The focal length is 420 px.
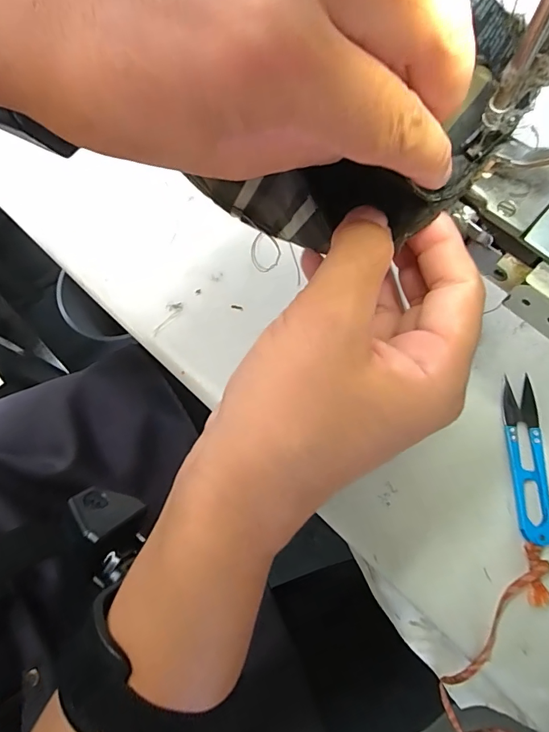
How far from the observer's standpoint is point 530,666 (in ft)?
0.743

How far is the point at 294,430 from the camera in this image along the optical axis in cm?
12.8

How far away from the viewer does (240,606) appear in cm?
15.6

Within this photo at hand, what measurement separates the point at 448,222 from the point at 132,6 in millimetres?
125

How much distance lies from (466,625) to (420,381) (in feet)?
0.595

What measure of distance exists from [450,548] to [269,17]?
0.885 feet

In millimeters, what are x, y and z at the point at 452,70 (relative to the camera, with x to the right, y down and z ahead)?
(50, -82, 114)

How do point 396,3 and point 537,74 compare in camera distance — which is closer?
point 396,3

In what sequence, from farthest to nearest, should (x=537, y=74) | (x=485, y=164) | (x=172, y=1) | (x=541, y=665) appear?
(x=541, y=665) > (x=485, y=164) > (x=537, y=74) > (x=172, y=1)

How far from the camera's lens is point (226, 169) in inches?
5.49

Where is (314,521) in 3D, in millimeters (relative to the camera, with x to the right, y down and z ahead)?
(98, 372, 1012)

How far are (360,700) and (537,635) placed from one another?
0.681 feet

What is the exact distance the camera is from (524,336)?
0.938 ft

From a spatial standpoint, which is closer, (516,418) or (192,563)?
(192,563)

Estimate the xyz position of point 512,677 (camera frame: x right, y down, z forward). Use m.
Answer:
(0.132, 0.172, 0.230)

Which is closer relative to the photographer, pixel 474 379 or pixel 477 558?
pixel 477 558

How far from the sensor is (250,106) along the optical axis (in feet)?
0.322

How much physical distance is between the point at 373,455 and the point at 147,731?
127mm

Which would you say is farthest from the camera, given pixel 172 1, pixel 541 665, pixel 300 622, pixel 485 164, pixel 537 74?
pixel 300 622

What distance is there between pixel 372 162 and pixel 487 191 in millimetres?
71

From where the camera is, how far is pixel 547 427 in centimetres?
26.7

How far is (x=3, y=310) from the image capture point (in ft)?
3.652

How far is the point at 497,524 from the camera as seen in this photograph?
0.251 meters
